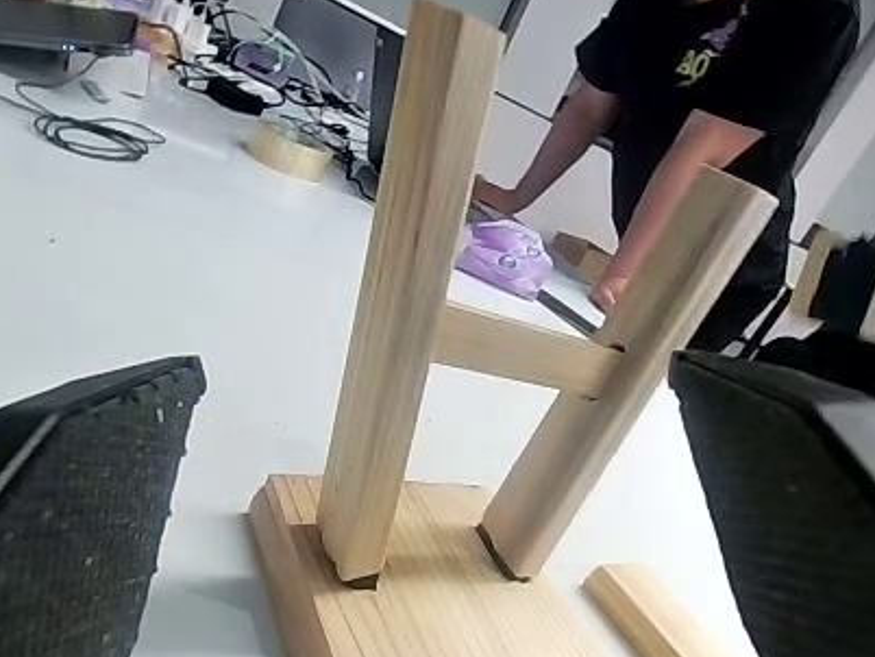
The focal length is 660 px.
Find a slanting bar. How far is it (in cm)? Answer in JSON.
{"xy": [453, 48], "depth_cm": 19.8}
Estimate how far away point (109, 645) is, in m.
0.073
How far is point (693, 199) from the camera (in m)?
0.299
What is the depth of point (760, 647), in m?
0.075
